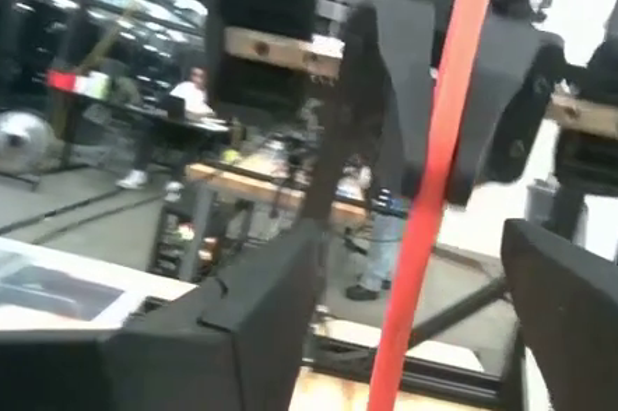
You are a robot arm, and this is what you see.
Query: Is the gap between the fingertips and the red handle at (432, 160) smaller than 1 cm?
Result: no
